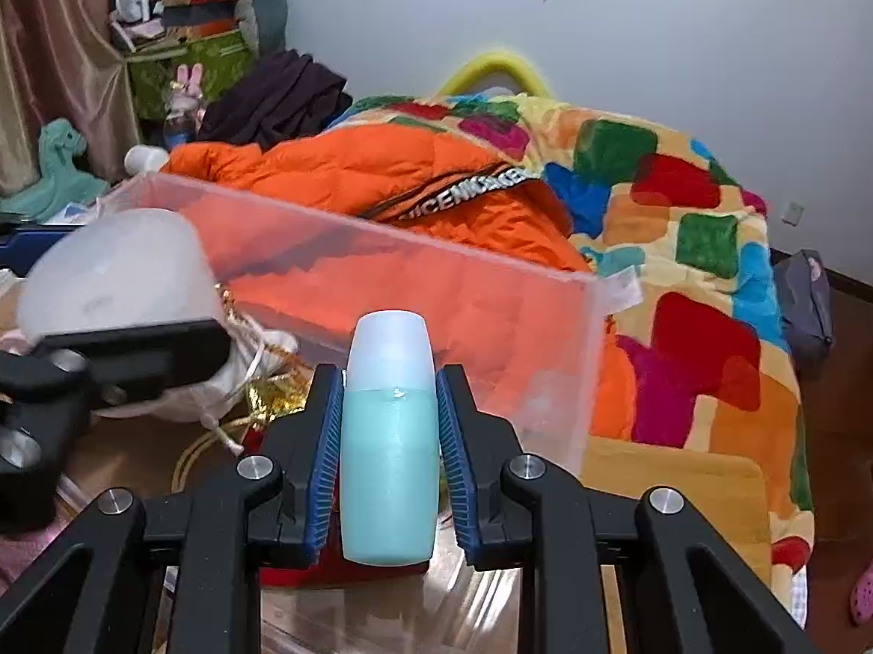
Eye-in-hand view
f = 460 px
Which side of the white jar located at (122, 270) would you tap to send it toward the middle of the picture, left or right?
left
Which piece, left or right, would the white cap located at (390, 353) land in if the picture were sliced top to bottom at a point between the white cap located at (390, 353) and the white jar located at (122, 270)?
right
